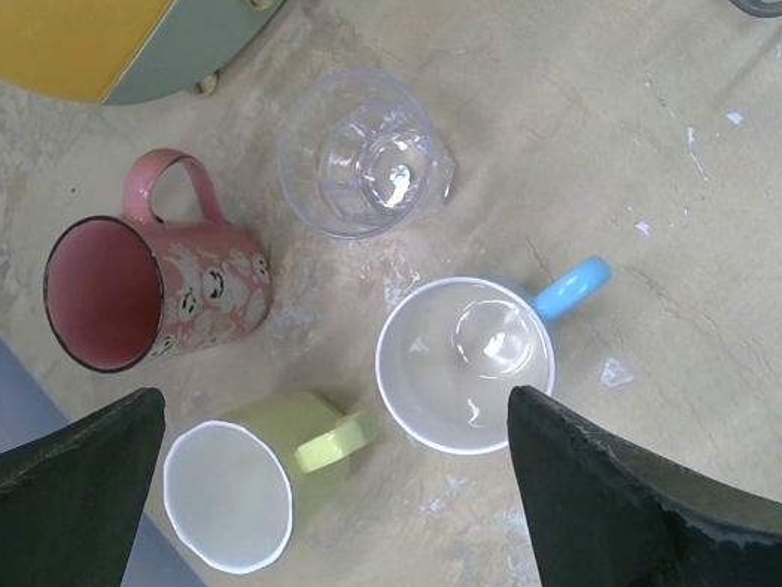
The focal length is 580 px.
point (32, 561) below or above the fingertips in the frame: below
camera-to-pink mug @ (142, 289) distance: 0.398 meters
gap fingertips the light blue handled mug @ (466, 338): 0.231 meters
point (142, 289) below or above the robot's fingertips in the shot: above
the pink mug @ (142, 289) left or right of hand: left
